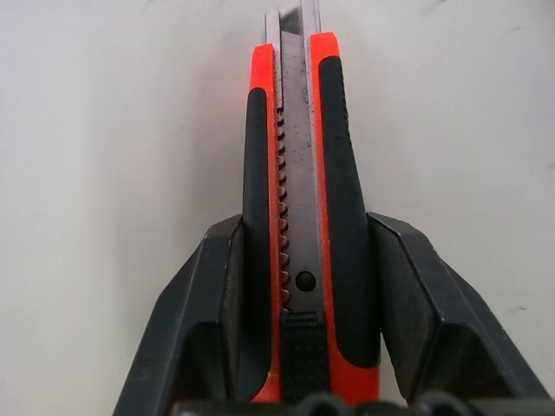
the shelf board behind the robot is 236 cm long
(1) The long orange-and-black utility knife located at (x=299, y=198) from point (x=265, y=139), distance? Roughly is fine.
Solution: ~2 cm
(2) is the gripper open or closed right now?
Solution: closed on an object
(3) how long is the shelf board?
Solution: 236 cm
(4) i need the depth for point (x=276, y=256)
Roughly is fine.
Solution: ~8 cm
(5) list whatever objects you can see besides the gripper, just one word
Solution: knife
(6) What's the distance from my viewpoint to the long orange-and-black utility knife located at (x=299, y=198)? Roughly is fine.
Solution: ~9 cm
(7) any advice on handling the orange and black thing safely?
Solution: hold the handle, avoid the tip
